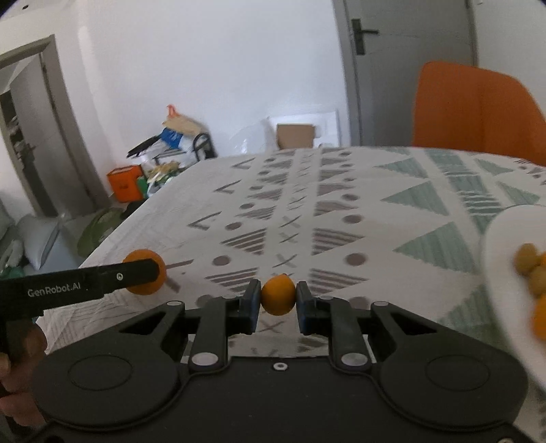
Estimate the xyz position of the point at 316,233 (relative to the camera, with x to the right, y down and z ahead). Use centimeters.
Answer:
(3.5, 0.7, 25.0)

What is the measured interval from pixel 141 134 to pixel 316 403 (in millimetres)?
2382

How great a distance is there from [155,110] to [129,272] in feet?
6.811

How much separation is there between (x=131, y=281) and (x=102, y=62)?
251.0 centimetres

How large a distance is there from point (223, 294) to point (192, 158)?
1.671m

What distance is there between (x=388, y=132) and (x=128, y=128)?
2.124m

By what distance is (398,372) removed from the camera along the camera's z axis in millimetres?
48

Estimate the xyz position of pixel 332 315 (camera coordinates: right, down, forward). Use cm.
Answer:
(1.8, 3.1, 8.4)

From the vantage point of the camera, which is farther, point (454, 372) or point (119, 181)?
point (119, 181)

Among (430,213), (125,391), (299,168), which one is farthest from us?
(299,168)

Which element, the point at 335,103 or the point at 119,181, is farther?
the point at 119,181

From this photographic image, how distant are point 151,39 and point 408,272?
2.151 metres

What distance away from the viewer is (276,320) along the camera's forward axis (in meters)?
0.184

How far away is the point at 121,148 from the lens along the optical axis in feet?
6.678

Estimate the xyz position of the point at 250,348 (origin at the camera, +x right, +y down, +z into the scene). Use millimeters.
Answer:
(-21, 88, 167)

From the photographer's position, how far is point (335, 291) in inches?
7.62

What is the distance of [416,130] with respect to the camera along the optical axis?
0.506 metres

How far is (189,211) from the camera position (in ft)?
1.119

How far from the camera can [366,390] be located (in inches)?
1.77

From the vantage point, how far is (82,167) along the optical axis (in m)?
2.007

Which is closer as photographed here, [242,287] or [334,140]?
[242,287]

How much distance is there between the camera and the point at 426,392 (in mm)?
40

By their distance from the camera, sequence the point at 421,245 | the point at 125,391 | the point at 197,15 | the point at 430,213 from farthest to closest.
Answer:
the point at 197,15
the point at 430,213
the point at 421,245
the point at 125,391
